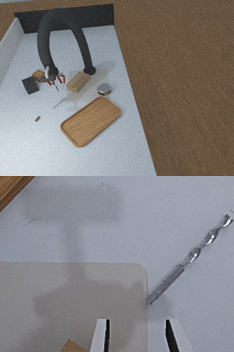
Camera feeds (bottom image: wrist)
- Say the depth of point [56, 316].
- From where the picture was taken, point [56, 316] is about 260mm away.
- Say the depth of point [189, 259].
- From where the picture was taken, point [189, 259] is about 223mm away.
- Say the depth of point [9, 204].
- From where the picture was taken, point [9, 204] is about 245mm away.
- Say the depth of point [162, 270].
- From where the picture was taken, point [162, 270] is about 236mm away.
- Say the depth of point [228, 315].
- From where the picture was taken, point [228, 315] is about 235mm away.
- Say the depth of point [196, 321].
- From where the picture was taken, point [196, 321] is about 241mm away.
